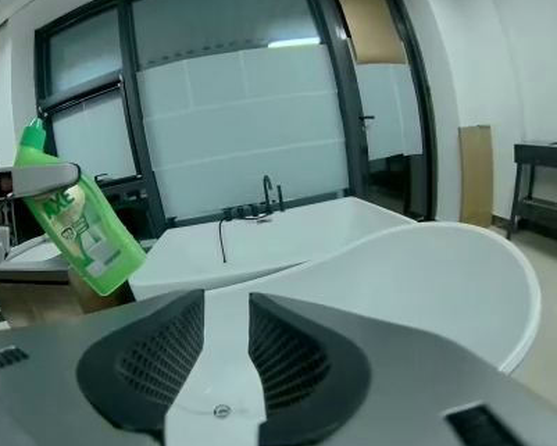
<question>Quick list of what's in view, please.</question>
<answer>A green bottle, white bathtubs, a black faucet, dark-framed windows, a brown panel against the wall, a dark table at the right and the gripper's dark fingers.</answer>
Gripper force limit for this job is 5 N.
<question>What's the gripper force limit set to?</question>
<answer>The gripper force limit is 5 N.</answer>
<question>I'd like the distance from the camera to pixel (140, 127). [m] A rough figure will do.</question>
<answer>1.1 meters</answer>
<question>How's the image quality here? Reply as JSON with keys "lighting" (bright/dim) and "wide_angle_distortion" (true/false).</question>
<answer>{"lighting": "bright", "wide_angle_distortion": true}</answer>
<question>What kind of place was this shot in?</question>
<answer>It's an indoor room with white walls, large dark-framed windows and bathtubs on display.</answer>
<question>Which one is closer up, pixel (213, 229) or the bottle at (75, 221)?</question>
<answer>the bottle at (75, 221)</answer>
